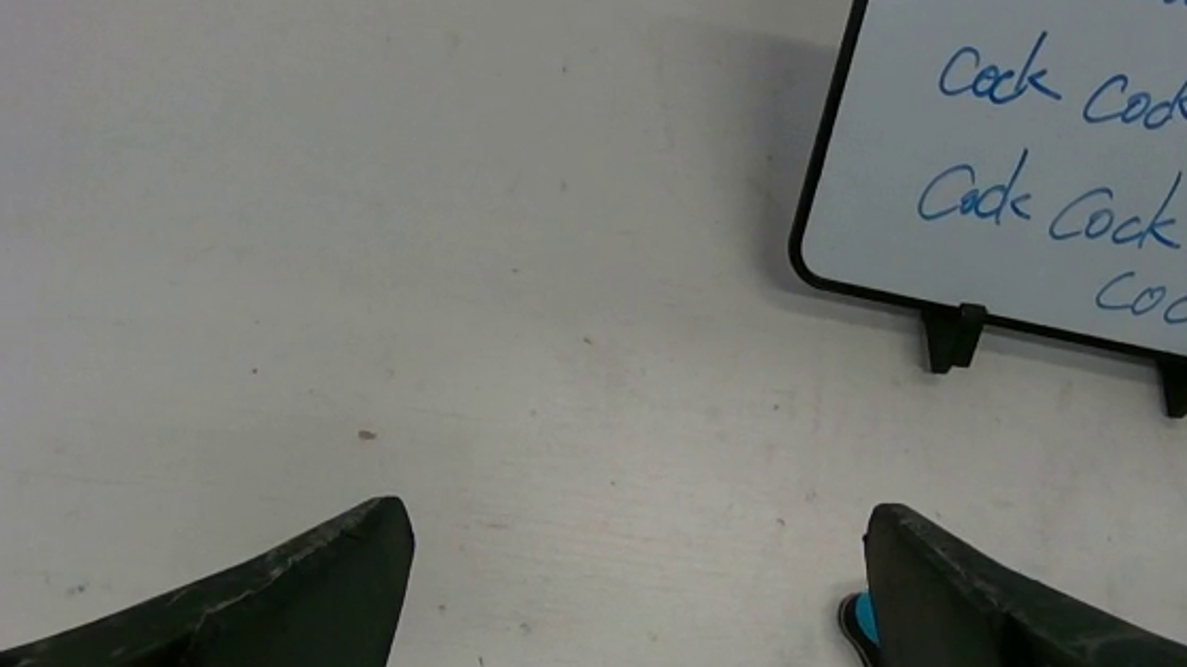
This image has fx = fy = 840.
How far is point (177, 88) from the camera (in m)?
0.379
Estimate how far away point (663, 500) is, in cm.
37.7
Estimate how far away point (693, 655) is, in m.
0.360
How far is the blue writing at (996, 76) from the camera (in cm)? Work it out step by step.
Real size ~ 4.9 cm
Edge pixels: (939, 87), (1043, 68)
Size in the image = sqrt((1043 - 939)**2 + (87 - 68)**2) = 106 px
Depth = focal length * real size / size in the image = 840 * 4.9 / 106 = 38.8 cm
